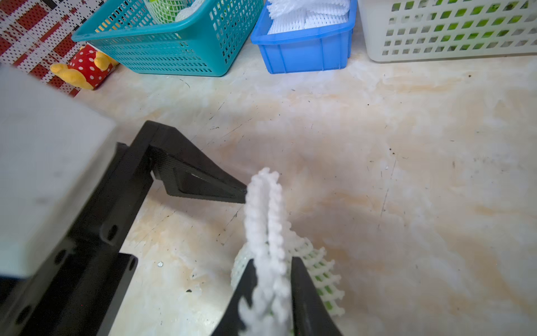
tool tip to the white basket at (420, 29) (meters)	0.255
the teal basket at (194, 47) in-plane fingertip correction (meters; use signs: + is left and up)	[0.115, 0.110]
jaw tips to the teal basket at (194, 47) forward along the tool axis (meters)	0.259
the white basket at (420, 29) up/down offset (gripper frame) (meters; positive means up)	0.118
